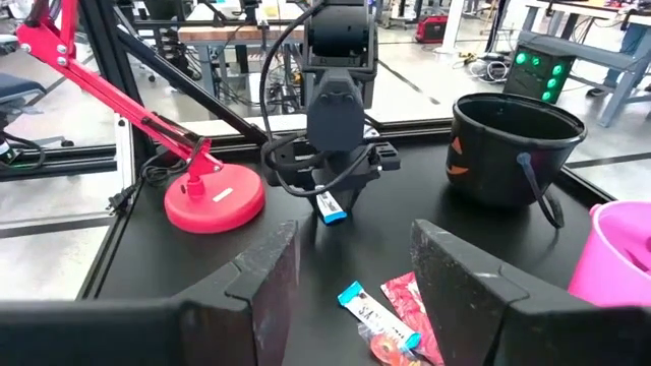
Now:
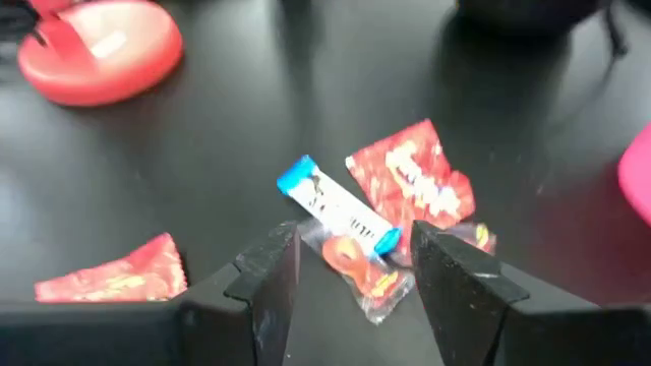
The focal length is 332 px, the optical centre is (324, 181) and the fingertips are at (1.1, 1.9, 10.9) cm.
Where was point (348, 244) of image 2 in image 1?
[387, 340]
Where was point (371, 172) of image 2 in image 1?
[399, 295]
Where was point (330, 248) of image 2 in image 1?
[375, 342]
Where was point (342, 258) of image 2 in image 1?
[383, 350]
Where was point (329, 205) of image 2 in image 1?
[372, 315]
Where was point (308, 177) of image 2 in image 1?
[357, 295]
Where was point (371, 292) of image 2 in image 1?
out of view
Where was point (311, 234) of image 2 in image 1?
[363, 332]
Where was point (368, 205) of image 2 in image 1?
[398, 317]
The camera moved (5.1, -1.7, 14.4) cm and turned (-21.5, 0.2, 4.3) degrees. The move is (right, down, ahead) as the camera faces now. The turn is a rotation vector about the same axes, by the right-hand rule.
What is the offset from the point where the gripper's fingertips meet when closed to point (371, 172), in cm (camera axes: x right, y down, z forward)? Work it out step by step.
In image 1: (399, 295)
Lens distortion: small
Corrected for the turn = (399, 295) rotated by (21.5, -0.2, -4.3) degrees = (397, 161)
Shift in x = 397 − 371 = 26 px
Pixels from centre = 397 − 324 = 73 px
Depth = (focal length × move right − pixels from centre × move ahead) / shift = (332 × 5.1 − 73 × 14.4) / 26 = (1693.2 − 1051.2) / 26 = 642 / 26 = 24.7 cm
Right of the camera = (x − centre x) × depth / focal length = (371 − 324) × 24.7 / 332 = 3.5 cm
Down from the camera = (y − centre y) × depth / focal length = (172 − 181) × 24.7 / 332 = -0.7 cm
From the fingertips = (right, down, depth) − fingertips = (3.5, -0.7, 24.7) − (1.1, 1.9, 10.9) = (2.4, -2.6, 13.8) cm
Would the fingertips close on that exact spot? no
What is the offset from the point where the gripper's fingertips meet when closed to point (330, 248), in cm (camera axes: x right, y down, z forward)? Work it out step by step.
In image 1: (375, 342)
Lens distortion: small
Corrected for the turn = (375, 342) rotated by (21.5, -0.2, -4.3) degrees = (375, 203)
Shift in x = 375 − 330 = 45 px
Pixels from centre = 375 − 324 = 51 px
Depth = (focal length × move right − pixels from centre × move ahead) / shift = (332 × 5.1 − 51 × 14.4) / 45 = (1693.2 − 734.4) / 45 = 958.8 / 45 = 21.3 cm
Right of the camera = (x − centre x) × depth / focal length = (330 − 324) × 21.3 / 332 = 0.4 cm
Down from the camera = (y − centre y) × depth / focal length = (248 − 181) × 21.3 / 332 = 4.3 cm
From the fingertips = (right, down, depth) − fingertips = (0.4, 4.3, 21.3) − (1.1, 1.9, 10.9) = (-0.7, 2.4, 10.4) cm
Would the fingertips close on that exact spot? no
